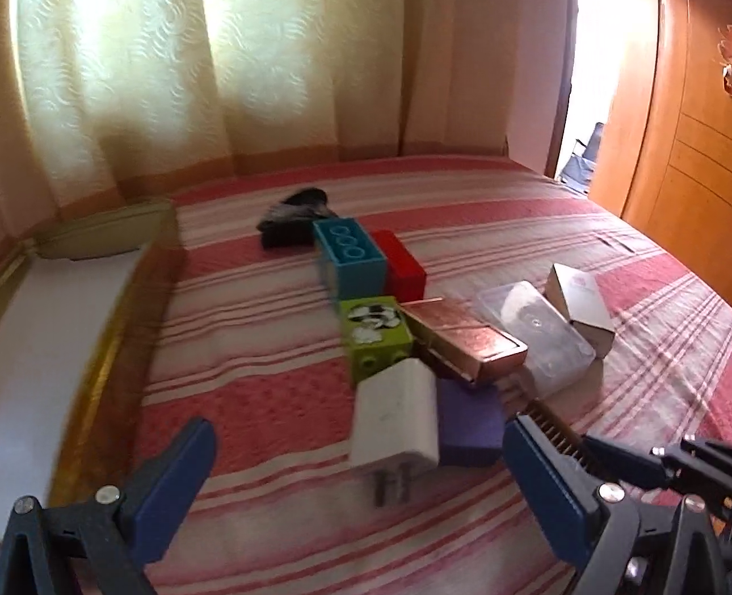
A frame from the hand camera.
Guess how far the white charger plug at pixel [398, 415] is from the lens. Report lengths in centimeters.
Around 13.6 cm

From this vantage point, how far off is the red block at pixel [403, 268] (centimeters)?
Around 22.5 cm

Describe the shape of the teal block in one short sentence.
It is a rectangular block with round studs on one face.

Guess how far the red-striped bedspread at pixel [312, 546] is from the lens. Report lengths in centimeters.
Around 11.5 cm

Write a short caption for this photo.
Small objects clustered on striped fabric

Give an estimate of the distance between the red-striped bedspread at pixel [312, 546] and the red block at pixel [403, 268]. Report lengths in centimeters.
Around 17.0 cm

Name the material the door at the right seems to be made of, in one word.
Wood

